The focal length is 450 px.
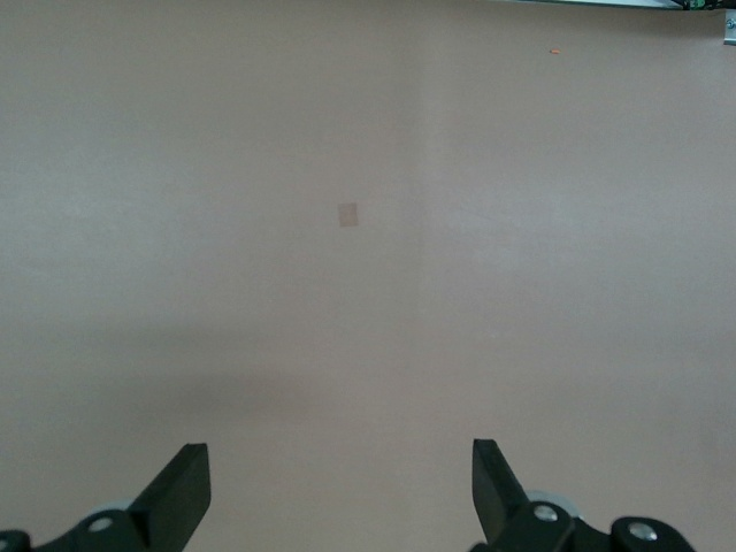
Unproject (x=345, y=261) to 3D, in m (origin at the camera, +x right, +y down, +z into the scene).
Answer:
(-0.033, -0.025, 0.572)

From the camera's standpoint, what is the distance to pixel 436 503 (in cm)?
59.0

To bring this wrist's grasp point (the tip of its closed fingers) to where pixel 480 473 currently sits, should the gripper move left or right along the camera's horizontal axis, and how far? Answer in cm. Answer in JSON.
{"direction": "right", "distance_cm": 4.4}

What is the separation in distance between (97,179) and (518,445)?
642 mm

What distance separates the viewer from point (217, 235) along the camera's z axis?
564mm

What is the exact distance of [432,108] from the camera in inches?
22.40

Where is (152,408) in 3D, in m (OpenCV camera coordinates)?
(-0.282, 0.164, 0.569)

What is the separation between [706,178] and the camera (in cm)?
58.9

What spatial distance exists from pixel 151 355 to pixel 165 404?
6.5cm

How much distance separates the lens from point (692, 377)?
598 millimetres

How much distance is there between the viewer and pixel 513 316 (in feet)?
1.917

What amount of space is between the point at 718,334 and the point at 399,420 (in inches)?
17.56

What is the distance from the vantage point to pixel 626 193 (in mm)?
584

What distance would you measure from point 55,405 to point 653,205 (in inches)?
32.28

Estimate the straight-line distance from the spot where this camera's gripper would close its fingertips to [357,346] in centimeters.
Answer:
41.4

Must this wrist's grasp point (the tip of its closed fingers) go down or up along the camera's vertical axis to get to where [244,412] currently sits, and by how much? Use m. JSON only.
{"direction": "down", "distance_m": 0.107}

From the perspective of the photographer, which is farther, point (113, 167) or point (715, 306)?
point (715, 306)

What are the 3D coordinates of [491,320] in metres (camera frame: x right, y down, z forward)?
(0.157, 0.051, 0.583)

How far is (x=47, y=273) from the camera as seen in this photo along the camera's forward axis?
21.92 inches

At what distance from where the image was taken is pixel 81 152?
553 millimetres

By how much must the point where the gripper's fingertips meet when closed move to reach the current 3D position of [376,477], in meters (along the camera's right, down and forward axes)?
(0.017, 0.197, 0.421)

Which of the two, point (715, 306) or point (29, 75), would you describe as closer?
point (29, 75)

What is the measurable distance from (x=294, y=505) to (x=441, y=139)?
20.18 inches

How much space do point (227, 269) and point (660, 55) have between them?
0.629m
